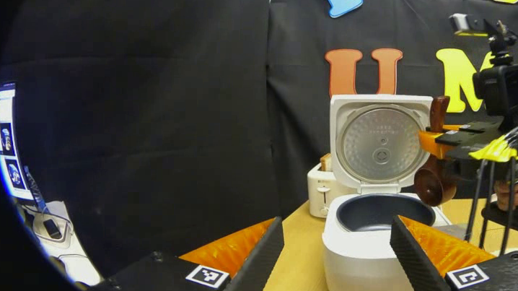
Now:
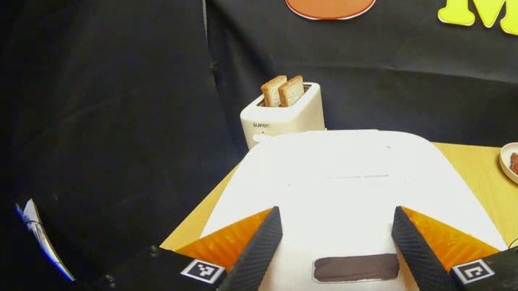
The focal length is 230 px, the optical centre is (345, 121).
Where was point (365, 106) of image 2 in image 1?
hidden
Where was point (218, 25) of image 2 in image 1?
[276, 109]
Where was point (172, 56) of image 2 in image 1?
[241, 127]
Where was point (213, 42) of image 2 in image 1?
[271, 122]
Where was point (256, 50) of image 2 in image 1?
[305, 132]
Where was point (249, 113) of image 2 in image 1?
[314, 173]
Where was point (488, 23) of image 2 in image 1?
[475, 108]
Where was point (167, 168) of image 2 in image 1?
[221, 213]
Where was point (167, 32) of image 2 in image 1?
[238, 107]
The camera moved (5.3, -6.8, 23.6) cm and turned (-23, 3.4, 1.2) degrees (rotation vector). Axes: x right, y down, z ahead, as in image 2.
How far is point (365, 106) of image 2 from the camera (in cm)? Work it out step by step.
Same point in image 1: hidden, so can't triangulate
Estimated depth ≈ 66.9 cm
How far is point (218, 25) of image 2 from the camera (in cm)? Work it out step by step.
Same point in image 1: (276, 109)
Lens distortion: too large to triangulate
Estimated depth ≈ 60.1 cm
